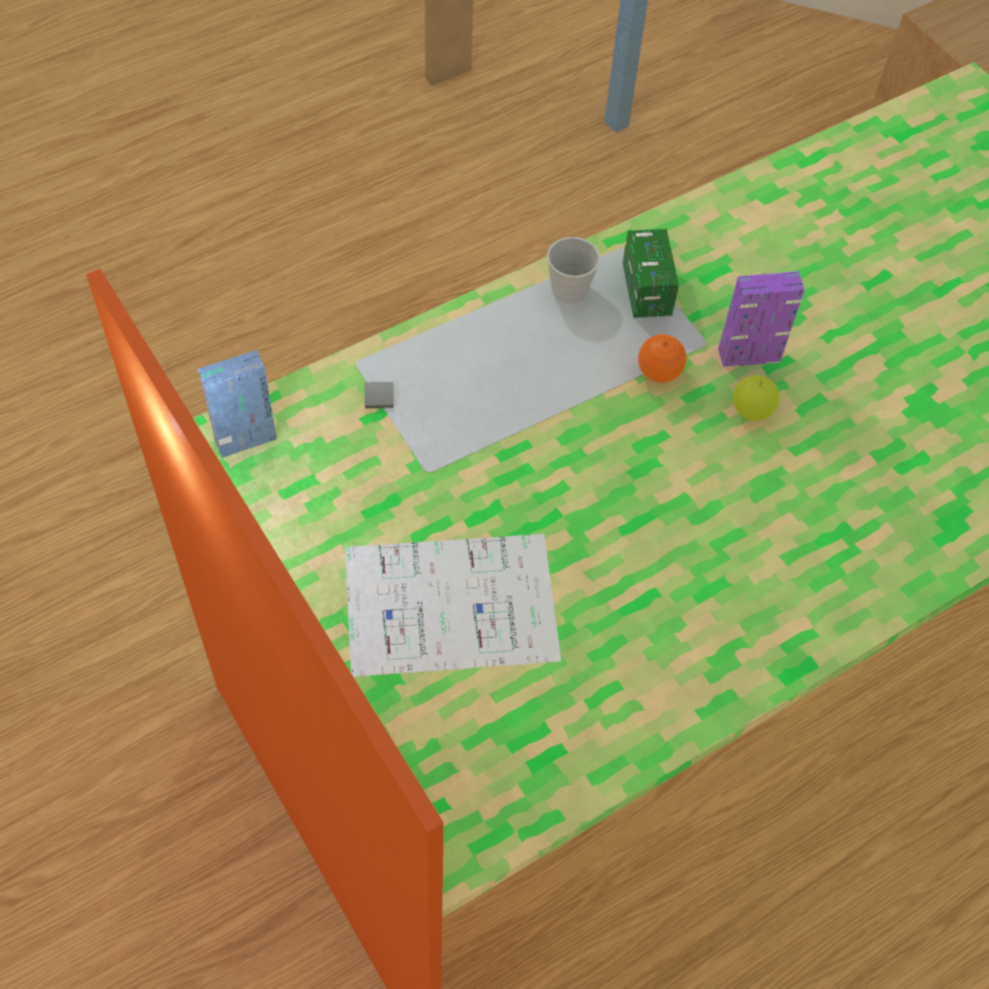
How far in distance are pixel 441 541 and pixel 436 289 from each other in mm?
1586

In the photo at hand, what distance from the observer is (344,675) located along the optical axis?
156.2 cm

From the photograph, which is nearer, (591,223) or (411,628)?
(411,628)

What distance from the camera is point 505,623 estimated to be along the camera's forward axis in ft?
6.647

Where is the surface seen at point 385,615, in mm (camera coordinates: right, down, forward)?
(-157, 174, 2026)

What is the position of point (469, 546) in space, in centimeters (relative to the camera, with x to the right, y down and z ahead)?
(-3.7, 7.7, 209.2)

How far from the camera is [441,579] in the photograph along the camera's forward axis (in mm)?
2061

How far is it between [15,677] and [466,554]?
1.337 meters

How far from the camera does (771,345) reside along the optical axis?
2.254m

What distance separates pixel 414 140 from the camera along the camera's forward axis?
3.842 metres

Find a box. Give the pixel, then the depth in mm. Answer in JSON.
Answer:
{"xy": [650, 273], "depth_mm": 2282}

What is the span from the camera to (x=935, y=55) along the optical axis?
3.410 m

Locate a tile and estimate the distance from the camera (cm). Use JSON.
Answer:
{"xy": [379, 395], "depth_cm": 222.1}

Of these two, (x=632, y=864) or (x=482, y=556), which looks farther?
(x=632, y=864)

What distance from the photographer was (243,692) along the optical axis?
2.511m

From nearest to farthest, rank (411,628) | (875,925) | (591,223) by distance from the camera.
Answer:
(411,628) < (875,925) < (591,223)

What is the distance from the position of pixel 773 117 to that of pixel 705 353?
74.31 inches

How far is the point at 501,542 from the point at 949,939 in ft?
4.409

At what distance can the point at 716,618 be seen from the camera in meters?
2.043
